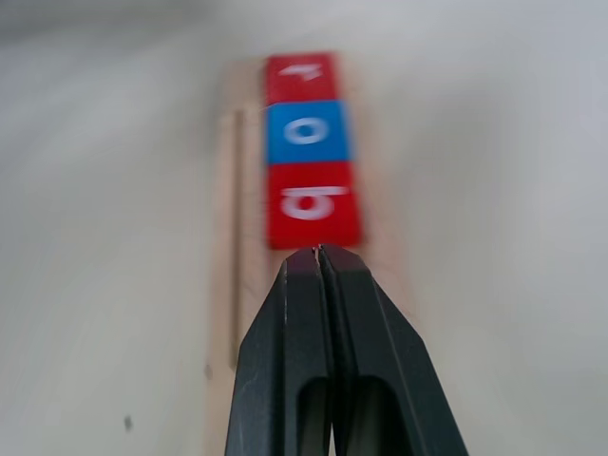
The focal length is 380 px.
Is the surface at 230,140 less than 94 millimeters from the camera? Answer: no
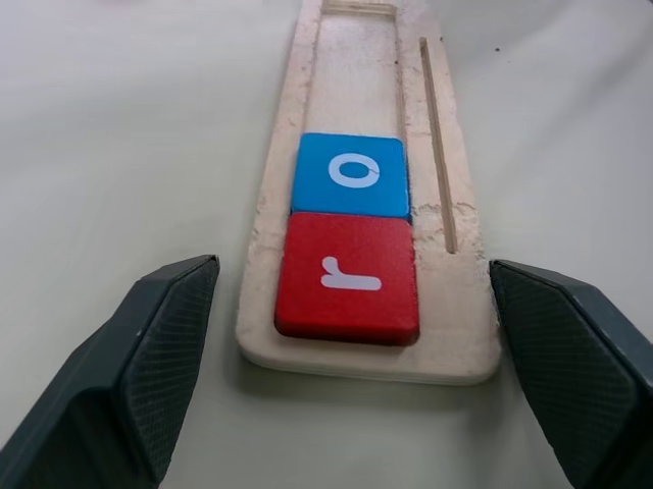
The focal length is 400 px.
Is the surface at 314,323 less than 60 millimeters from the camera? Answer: no
